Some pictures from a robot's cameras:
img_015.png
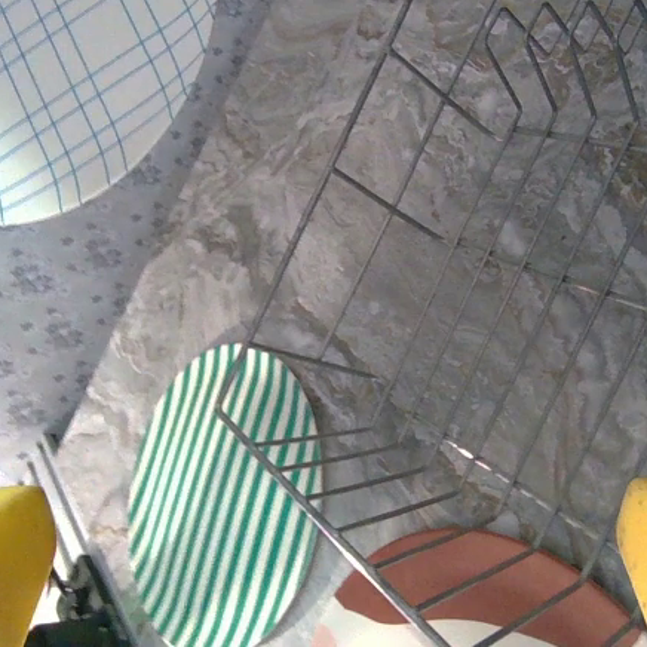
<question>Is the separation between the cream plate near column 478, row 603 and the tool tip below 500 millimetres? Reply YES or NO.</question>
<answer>YES</answer>
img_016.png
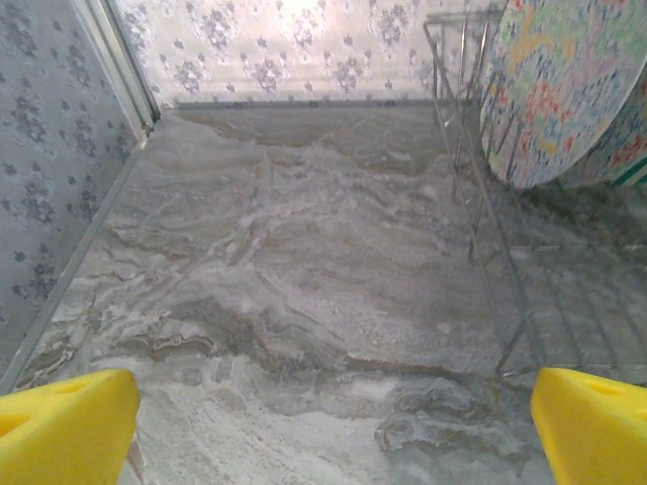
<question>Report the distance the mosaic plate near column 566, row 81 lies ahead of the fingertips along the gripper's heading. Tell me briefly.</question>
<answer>Estimated 313 millimetres.</answer>
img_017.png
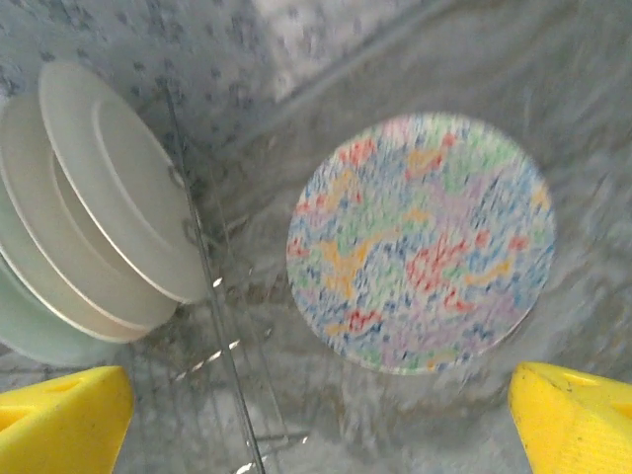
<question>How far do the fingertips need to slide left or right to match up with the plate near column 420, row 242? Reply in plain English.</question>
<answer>97 millimetres right to line up with the plate near column 420, row 242.</answer>
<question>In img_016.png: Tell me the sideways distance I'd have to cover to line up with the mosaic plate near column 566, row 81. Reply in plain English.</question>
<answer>208 millimetres right to line up with the mosaic plate near column 566, row 81.</answer>
